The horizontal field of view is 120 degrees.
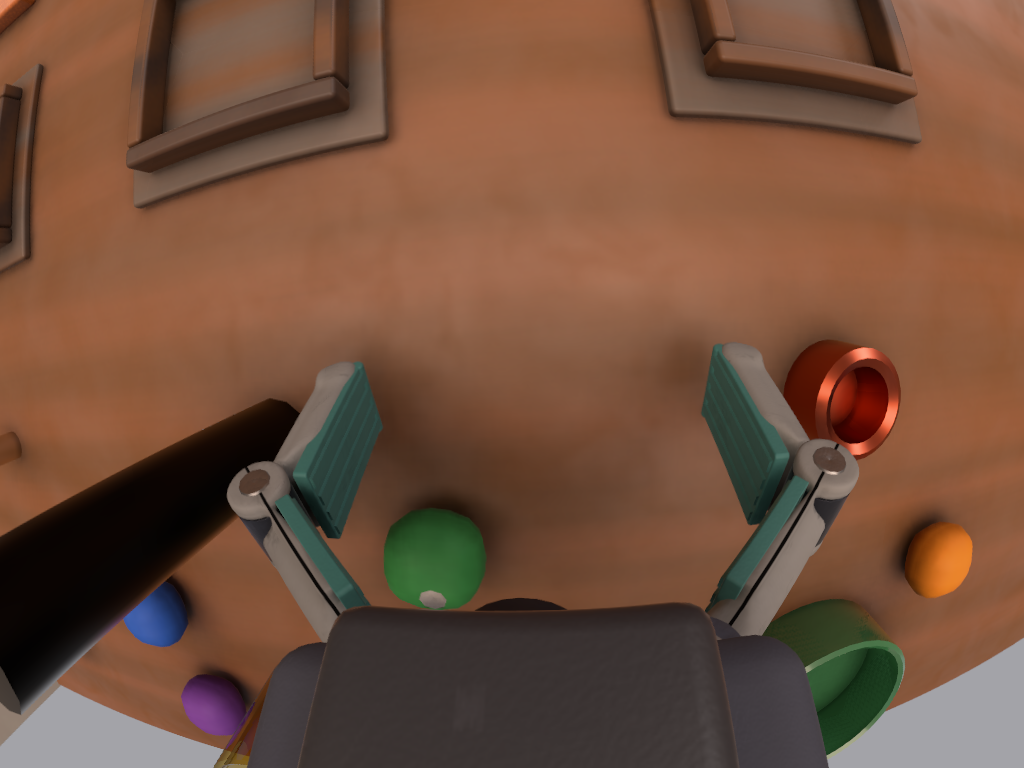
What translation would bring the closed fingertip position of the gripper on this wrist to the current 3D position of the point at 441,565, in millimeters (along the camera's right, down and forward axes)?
(-29, 54, 2)

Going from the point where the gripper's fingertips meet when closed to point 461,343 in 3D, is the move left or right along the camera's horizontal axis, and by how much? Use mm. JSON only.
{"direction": "left", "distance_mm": 23}

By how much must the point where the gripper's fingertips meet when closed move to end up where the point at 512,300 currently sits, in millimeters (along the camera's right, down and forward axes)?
(-7, -26, 14)

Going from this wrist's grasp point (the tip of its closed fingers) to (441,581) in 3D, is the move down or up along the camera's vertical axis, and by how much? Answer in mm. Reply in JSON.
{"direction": "down", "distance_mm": 59}

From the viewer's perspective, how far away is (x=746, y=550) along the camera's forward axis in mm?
73

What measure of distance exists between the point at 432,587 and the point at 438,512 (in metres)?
0.025

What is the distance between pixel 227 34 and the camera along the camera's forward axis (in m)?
0.127

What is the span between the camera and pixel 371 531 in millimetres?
168

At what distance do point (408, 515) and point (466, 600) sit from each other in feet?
0.109

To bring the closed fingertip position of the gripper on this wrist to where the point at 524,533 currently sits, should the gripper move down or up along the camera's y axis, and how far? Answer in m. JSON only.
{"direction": "down", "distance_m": 0.052}

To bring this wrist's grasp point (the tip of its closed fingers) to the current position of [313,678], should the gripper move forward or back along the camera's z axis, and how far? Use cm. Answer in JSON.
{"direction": "back", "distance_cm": 8.8}

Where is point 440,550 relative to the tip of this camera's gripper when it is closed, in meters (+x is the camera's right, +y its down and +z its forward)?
(-0.029, 0.049, 0.003)

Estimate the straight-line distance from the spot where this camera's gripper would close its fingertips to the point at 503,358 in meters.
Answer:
0.022

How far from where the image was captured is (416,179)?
0.144 metres

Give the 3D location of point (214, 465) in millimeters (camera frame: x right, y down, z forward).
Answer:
(-77, 21, 108)

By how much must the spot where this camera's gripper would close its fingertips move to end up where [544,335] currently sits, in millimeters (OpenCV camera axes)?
(3, -16, 16)

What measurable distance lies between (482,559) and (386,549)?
3.1 cm

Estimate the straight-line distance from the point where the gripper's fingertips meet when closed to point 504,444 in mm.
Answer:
32

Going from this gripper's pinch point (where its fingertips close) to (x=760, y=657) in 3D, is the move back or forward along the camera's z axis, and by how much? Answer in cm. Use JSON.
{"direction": "back", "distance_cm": 9.0}

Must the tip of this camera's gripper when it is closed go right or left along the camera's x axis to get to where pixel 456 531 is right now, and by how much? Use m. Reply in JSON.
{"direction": "left", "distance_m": 0.025}
